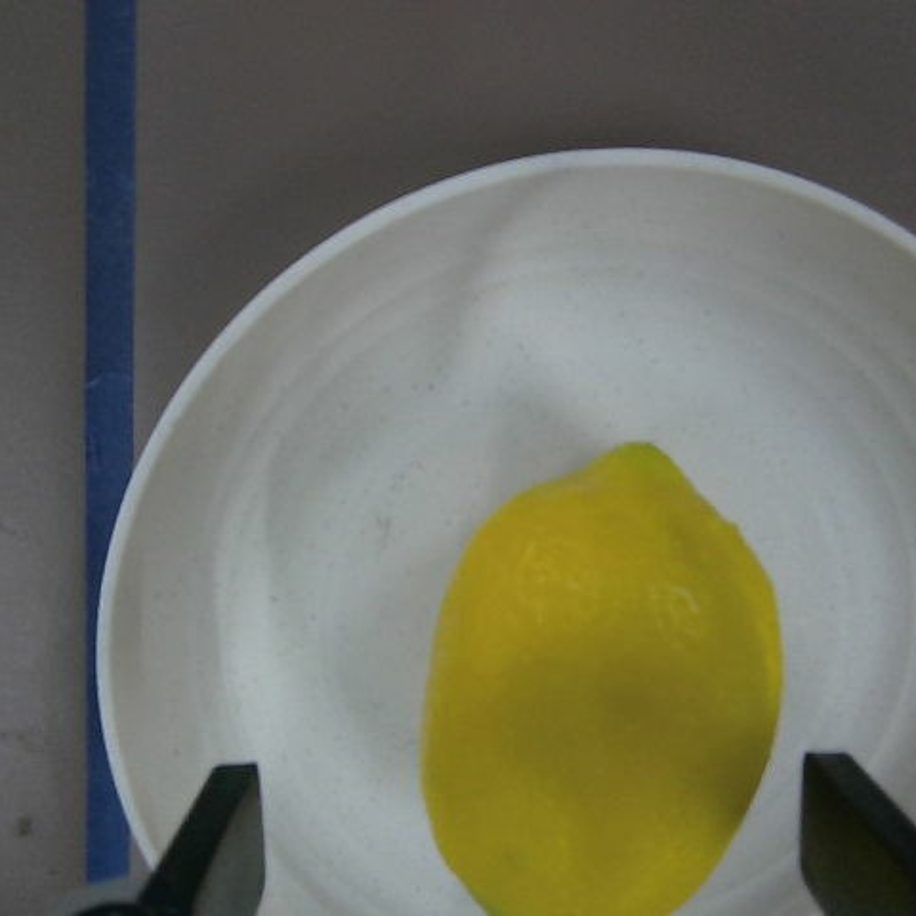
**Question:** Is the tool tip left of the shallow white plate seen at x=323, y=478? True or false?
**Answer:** False

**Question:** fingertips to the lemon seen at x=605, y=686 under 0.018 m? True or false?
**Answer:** False

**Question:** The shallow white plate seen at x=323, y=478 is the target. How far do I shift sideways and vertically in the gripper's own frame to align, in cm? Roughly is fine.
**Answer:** left 4 / up 5

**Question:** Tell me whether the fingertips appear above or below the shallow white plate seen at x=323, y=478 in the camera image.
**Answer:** Below

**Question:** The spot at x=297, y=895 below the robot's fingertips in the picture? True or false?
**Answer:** True

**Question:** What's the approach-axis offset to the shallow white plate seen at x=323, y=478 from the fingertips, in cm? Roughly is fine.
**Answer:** 3

